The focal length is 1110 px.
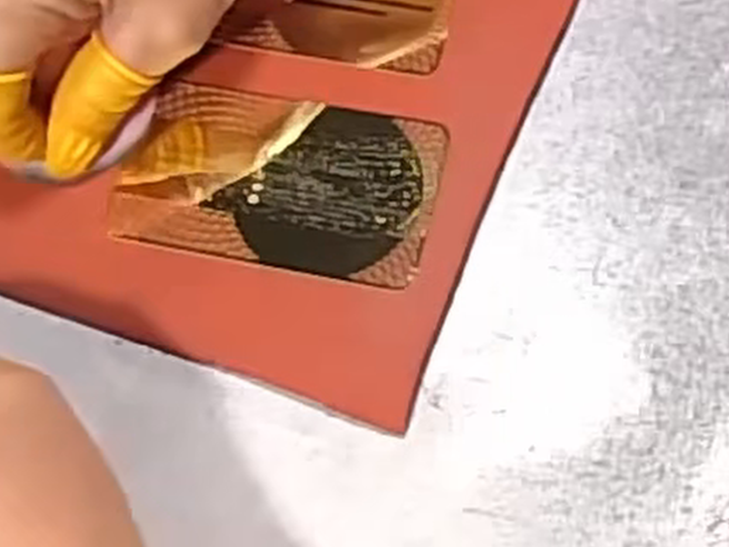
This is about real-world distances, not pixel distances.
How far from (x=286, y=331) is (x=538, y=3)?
0.389 ft

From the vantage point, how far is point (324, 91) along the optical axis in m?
0.306

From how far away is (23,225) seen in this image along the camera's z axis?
1.006ft

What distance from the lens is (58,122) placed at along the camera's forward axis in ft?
0.958

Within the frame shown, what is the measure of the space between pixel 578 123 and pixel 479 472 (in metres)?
0.100

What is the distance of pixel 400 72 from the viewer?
0.305 meters

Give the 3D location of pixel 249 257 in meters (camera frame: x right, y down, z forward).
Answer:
(-0.030, -0.004, 0.294)

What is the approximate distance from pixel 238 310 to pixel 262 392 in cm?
2.2

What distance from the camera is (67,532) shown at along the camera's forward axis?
0.228m

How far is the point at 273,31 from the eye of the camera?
314mm

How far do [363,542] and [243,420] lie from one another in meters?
0.044

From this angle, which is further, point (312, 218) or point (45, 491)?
point (312, 218)

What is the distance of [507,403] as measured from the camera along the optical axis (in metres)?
0.277

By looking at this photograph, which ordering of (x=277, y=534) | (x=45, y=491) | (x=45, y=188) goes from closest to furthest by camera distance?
(x=45, y=491)
(x=277, y=534)
(x=45, y=188)

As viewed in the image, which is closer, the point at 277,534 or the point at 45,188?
the point at 277,534

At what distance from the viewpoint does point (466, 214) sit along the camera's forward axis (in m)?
0.293

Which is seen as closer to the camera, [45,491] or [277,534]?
[45,491]

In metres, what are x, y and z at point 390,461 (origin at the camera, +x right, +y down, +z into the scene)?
(0.007, 0.047, 0.276)

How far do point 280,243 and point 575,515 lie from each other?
10.2cm

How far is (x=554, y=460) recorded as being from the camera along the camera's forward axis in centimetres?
27.0

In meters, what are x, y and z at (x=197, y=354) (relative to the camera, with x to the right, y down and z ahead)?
(-0.043, 0.021, 0.292)

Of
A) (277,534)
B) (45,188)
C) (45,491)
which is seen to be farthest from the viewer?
(45,188)

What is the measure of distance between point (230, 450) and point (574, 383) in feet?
0.290
